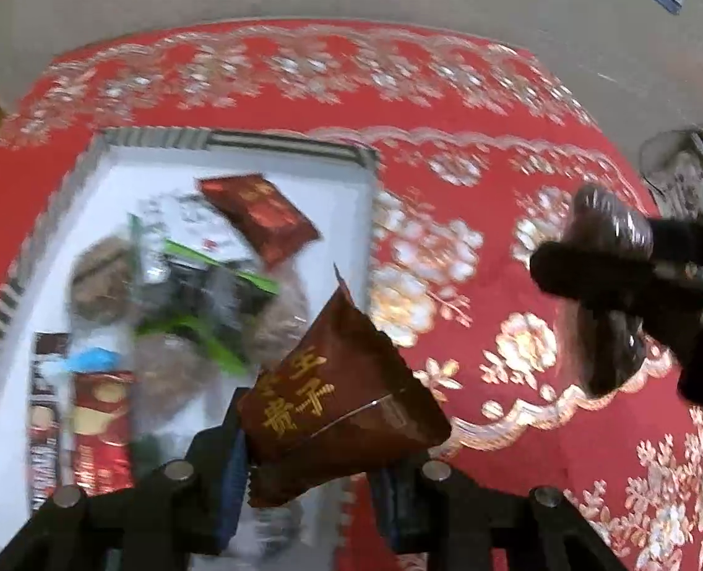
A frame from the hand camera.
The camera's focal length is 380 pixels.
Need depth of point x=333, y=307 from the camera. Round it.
Somewhere near 10 cm.

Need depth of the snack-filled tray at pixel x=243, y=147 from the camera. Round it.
Somewhere near 26 cm.

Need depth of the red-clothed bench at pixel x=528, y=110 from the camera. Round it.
Somewhere near 41 cm.

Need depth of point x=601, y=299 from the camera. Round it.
Somewhere near 10 cm.

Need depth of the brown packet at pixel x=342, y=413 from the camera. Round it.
Somewhere near 9 cm.

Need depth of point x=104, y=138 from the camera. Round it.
Somewhere near 24 cm.

